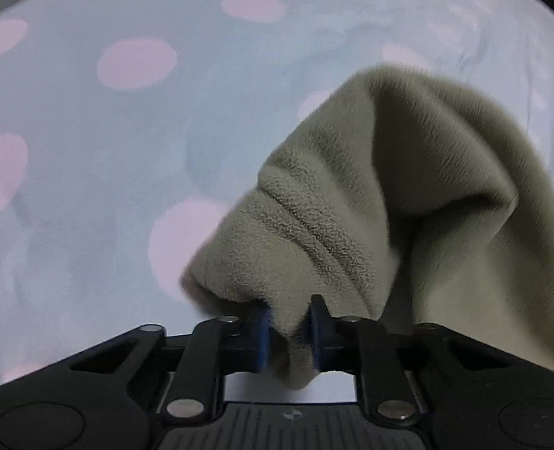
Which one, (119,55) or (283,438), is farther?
(119,55)

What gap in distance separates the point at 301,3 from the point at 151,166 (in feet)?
0.852

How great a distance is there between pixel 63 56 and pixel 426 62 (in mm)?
368

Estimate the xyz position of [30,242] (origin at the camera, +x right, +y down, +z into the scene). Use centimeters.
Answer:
(-15.4, 1.1, 18.7)

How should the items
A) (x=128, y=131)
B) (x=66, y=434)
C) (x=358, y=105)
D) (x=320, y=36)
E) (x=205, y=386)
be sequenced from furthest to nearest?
(x=320, y=36), (x=128, y=131), (x=358, y=105), (x=205, y=386), (x=66, y=434)

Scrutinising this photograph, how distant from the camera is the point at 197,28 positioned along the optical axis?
29.0cm

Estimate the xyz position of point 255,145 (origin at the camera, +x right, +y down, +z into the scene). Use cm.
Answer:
(-1.5, -5.6, 24.9)

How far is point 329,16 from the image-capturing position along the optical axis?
0.341 metres

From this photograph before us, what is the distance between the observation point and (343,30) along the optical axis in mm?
335

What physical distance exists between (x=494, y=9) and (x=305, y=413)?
31.21 inches

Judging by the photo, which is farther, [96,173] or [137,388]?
[96,173]

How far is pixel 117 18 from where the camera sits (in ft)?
0.913

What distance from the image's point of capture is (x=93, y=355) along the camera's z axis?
0.257 ft

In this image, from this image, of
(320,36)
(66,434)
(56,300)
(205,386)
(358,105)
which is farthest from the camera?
(320,36)

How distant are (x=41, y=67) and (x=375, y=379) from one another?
0.327 meters

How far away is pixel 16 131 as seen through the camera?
0.696 ft

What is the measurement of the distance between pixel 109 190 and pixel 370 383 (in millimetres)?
199

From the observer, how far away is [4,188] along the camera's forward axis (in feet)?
0.638

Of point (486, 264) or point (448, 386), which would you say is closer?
point (448, 386)

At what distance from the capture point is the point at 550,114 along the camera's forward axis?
40.1cm

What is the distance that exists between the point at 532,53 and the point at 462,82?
1.114 ft

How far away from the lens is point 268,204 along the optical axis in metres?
0.142

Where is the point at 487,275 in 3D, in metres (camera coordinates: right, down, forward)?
(0.128, 0.031, 0.192)
